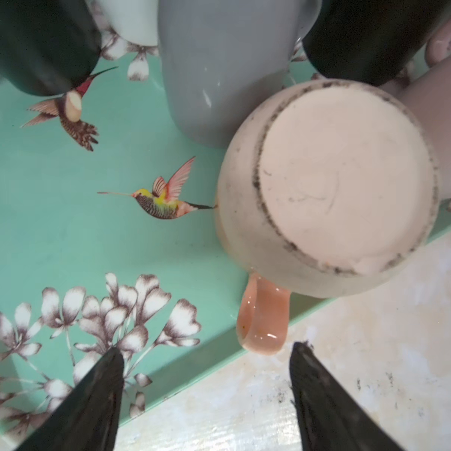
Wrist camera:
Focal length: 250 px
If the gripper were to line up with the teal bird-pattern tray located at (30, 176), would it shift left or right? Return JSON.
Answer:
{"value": "left"}
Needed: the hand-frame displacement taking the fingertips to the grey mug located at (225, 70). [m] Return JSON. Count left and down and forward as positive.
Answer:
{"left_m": -0.011, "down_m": -0.090, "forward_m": 0.075}
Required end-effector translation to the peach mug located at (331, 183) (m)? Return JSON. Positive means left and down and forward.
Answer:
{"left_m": -0.047, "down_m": -0.056, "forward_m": 0.024}
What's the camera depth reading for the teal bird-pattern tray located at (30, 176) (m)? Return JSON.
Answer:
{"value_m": 0.191}
